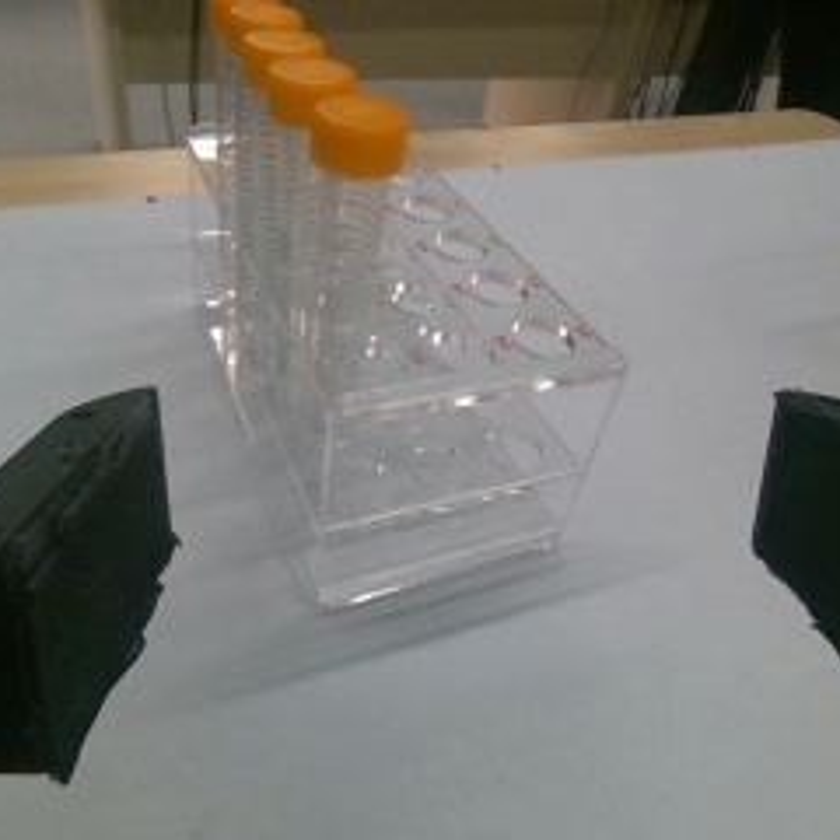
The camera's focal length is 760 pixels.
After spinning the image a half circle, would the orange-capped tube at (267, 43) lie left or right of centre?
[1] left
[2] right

[2] right

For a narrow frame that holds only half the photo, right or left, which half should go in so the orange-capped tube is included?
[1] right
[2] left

[2] left

